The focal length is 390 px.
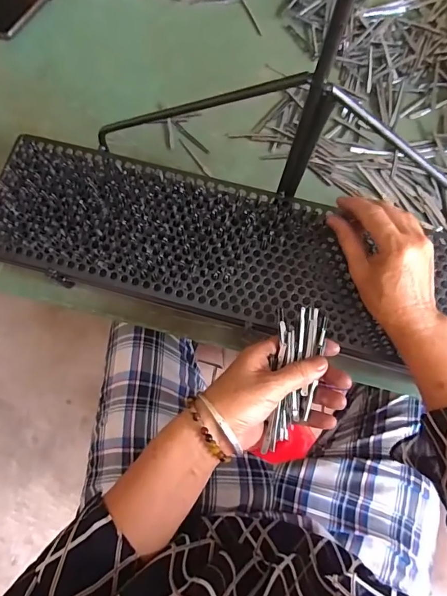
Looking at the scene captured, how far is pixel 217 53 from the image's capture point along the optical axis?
53.2 cm

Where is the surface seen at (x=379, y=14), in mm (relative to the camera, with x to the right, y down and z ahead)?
(216, -393, 531)

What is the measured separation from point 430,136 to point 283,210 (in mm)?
256

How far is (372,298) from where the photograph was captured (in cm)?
34.6

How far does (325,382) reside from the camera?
0.350 metres

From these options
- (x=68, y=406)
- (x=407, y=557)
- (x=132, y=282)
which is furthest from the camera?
(x=68, y=406)

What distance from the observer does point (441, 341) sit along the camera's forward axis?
33.0 cm

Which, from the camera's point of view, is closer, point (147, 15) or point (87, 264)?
point (87, 264)

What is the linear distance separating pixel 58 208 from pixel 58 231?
0.082ft

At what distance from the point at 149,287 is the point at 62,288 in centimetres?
13.5

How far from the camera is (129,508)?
1.005ft

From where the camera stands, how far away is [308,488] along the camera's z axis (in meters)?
0.468

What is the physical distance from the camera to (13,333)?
107.2 cm

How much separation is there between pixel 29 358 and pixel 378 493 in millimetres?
930

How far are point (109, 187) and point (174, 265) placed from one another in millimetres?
112

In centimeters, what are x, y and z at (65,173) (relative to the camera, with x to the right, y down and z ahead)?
(-17.1, -13.5, 41.6)

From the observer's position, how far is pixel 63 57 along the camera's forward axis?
1.714ft

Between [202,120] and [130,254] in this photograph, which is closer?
[130,254]

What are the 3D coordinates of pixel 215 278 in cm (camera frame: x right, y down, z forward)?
(-0.8, -2.0, 39.6)

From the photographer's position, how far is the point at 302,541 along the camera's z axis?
0.405 m

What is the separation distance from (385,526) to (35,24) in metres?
0.796

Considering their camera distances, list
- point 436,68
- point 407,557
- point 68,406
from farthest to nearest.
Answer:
1. point 68,406
2. point 436,68
3. point 407,557

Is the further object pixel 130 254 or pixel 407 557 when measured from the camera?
pixel 407 557
